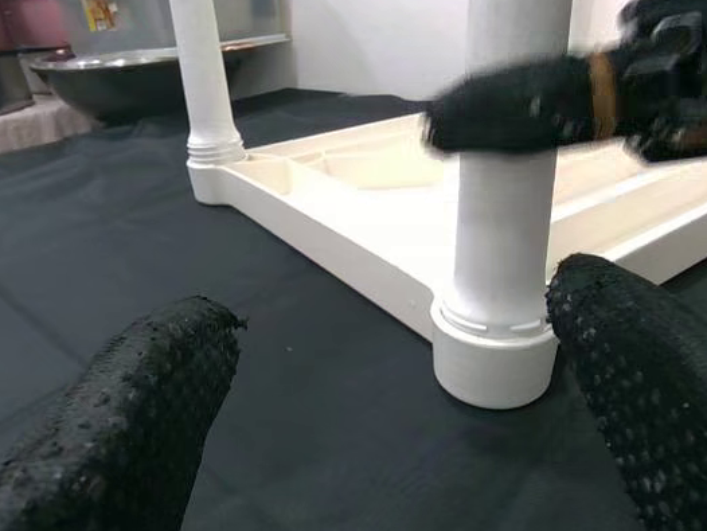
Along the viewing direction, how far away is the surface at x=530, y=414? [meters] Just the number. 0.203
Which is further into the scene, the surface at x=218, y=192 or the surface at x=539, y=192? surface at x=218, y=192
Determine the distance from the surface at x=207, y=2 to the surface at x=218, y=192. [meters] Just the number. 0.136
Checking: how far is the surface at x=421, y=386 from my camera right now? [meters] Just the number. 0.224
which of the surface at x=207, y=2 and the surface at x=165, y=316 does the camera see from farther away surface at x=207, y=2
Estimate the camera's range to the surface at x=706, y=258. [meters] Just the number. 0.303
